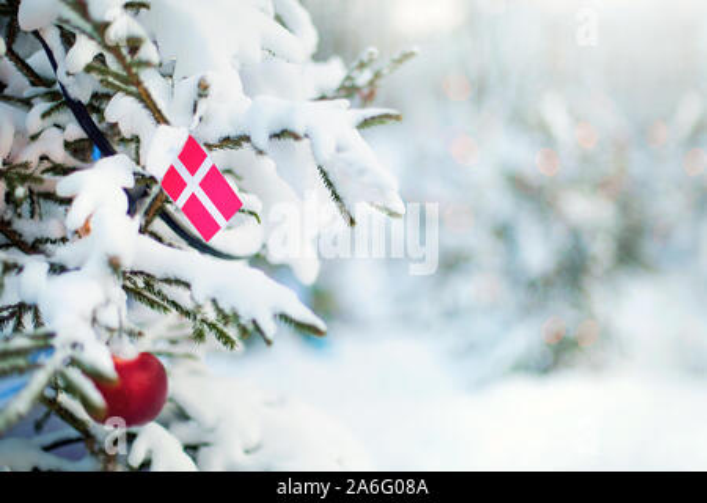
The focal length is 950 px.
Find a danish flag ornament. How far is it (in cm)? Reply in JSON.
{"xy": [200, 189], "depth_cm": 76.1}
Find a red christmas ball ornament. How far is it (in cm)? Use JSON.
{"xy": [134, 390], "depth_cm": 74.8}
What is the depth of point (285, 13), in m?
0.995
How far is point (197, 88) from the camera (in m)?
0.753
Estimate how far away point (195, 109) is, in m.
0.759
